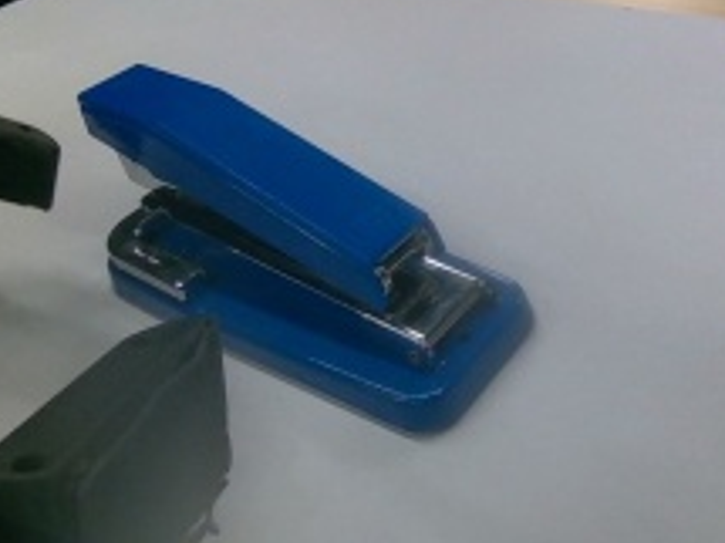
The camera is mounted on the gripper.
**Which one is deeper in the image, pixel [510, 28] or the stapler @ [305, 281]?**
Pixel [510, 28] is further away.

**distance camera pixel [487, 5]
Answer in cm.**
35.1 centimeters.

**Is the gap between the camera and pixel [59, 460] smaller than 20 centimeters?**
Yes.

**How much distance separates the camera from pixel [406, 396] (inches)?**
Close to 6.5 inches.

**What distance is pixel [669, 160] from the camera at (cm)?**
Close to 22.6 centimeters.

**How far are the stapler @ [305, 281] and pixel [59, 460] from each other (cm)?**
Estimated: 12.3 centimeters.

